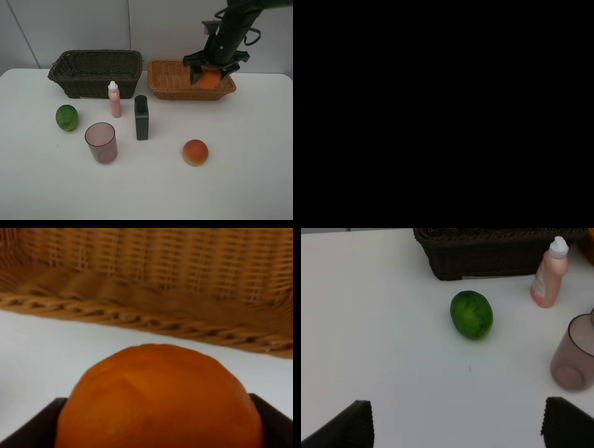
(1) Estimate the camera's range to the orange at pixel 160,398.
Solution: Maybe 80 millimetres.
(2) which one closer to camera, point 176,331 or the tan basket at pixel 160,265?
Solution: That's point 176,331.
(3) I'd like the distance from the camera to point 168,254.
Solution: The depth is 225 millimetres.
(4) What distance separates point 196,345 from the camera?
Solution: Its depth is about 267 millimetres.
